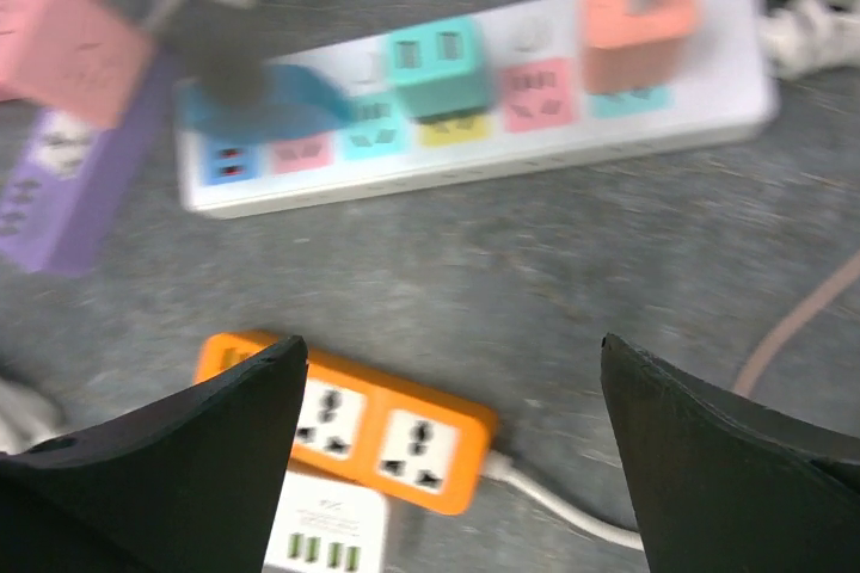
**Question:** 0.25 m forward along the gripper axis — would that still leave it short of the white power strip at (717, 96)?
**Answer:** No.

**Question:** Which way must you shift to be aligned with the white power strip at (717, 96): left or right?
**Answer:** Right.

